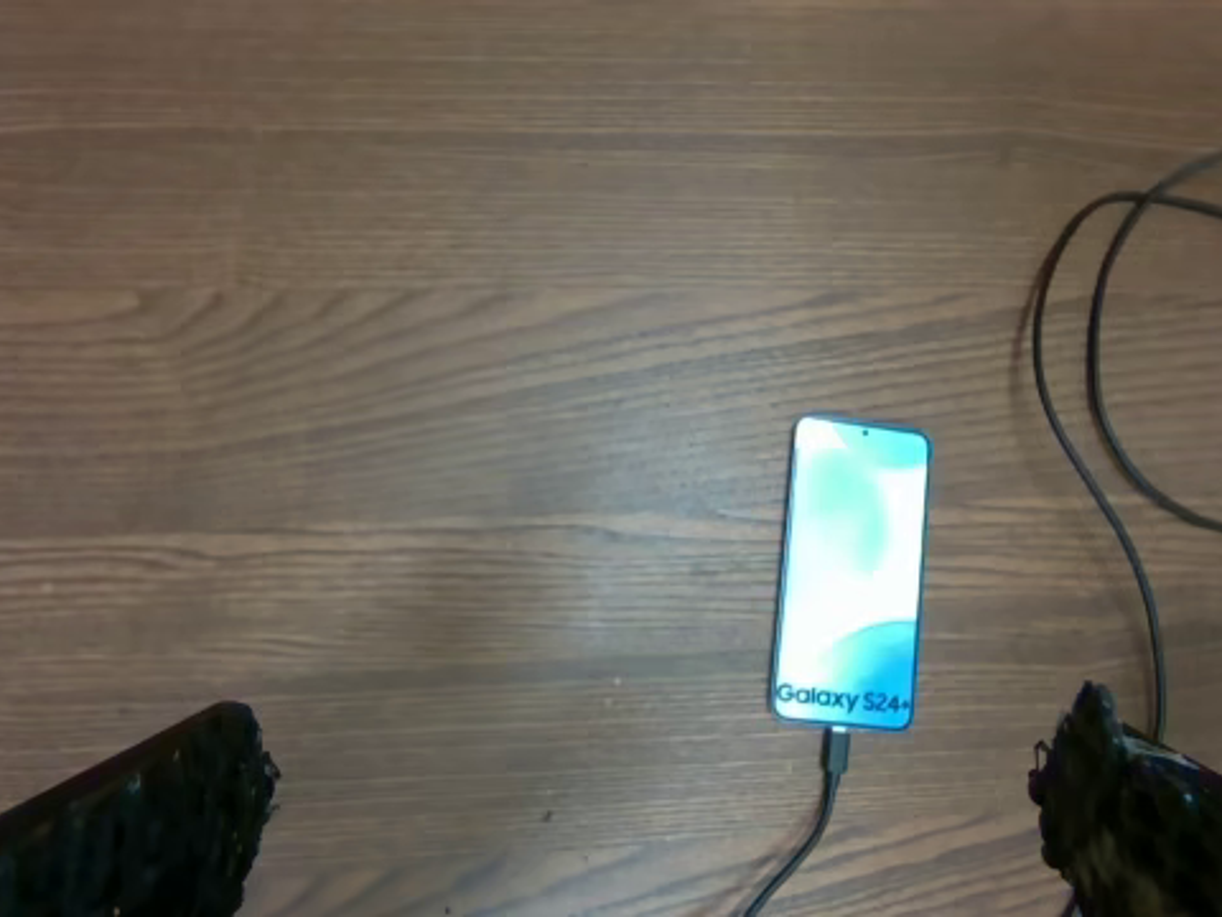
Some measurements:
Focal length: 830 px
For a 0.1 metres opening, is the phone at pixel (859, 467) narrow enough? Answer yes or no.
yes
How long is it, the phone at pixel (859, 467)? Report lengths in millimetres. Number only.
158
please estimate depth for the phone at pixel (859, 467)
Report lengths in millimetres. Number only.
442
